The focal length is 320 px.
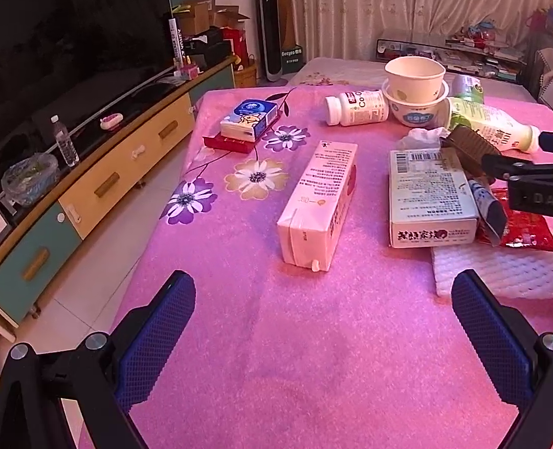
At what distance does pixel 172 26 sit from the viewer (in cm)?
162.4

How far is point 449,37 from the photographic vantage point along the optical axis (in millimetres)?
2094

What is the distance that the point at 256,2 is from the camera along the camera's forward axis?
1978 millimetres

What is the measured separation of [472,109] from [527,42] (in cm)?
263.6

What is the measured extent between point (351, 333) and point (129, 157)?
1492mm

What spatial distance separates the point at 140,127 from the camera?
1437 mm

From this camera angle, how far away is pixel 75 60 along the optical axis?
3.966 ft

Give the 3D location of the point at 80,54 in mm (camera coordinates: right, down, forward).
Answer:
(-1061, -821, 1222)

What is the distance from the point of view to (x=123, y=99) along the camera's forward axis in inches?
62.39

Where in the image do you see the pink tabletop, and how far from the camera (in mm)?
(302, 363), 207 mm

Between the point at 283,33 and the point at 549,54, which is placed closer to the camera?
the point at 549,54

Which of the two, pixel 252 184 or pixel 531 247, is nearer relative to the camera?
pixel 531 247

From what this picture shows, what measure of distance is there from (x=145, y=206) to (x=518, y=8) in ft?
10.498

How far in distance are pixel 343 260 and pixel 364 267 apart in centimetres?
2.0

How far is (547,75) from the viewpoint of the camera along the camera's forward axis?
1.305 meters

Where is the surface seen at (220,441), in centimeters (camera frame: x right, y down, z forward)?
(-4.2, 14.6, 17.2)

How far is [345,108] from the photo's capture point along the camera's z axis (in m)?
0.390

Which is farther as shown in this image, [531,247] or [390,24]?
[390,24]
